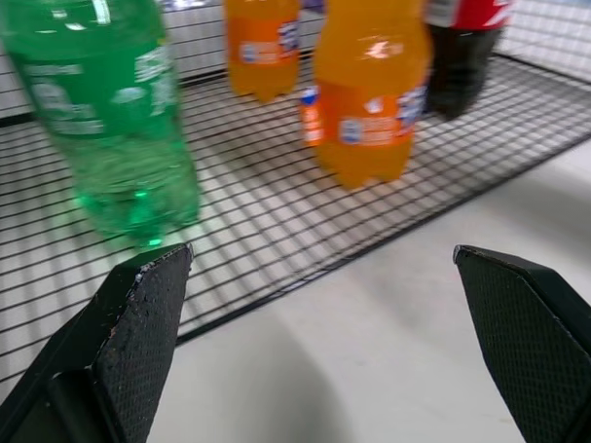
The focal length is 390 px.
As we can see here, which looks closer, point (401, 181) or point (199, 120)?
point (401, 181)

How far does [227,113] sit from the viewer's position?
32.6cm

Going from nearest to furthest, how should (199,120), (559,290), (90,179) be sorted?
(559,290)
(90,179)
(199,120)

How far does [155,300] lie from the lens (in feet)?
0.260

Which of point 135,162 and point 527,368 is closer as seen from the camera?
point 527,368

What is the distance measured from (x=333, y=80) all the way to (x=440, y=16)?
0.121 m

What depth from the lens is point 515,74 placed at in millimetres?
375

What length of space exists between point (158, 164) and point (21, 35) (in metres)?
0.068

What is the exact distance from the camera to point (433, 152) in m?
0.274

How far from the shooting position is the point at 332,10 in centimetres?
19.8

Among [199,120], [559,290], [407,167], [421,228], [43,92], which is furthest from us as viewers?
[199,120]

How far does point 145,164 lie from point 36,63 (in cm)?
5.5

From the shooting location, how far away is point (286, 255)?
7.82 inches

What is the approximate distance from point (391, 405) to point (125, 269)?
0.351 feet

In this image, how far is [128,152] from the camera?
0.167 m

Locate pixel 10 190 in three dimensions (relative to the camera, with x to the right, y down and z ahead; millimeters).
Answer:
(-186, -20, 245)

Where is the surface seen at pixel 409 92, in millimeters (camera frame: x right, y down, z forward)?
(60, -68, 204)

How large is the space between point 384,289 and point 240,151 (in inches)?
6.04

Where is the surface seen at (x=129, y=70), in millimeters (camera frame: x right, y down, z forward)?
(-64, -58, 147)

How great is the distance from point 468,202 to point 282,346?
0.146 meters

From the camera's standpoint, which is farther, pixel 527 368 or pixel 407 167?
pixel 407 167

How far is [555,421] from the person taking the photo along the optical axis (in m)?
0.064

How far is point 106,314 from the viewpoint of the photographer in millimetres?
65
